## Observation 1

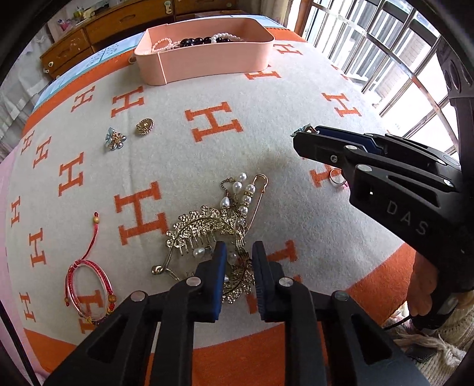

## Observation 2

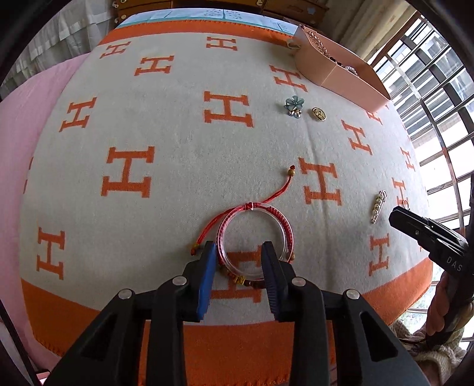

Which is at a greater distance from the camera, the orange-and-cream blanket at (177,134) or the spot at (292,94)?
spot at (292,94)

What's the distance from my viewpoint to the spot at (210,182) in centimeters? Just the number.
14.0

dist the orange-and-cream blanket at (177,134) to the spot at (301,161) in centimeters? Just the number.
11.5

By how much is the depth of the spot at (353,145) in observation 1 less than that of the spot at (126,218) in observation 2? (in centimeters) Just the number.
3.2

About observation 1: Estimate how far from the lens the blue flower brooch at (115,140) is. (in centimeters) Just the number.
14.6

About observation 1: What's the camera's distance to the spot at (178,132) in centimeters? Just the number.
15.9

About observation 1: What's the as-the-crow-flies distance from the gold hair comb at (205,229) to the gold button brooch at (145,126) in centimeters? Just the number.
11.8

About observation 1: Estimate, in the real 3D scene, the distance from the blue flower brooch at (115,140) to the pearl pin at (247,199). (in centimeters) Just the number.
14.4

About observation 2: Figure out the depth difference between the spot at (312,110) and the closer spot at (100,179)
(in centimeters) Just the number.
5.9

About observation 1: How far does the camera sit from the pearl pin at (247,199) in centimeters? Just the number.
13.9

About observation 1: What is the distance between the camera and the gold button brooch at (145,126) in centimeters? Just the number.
15.5

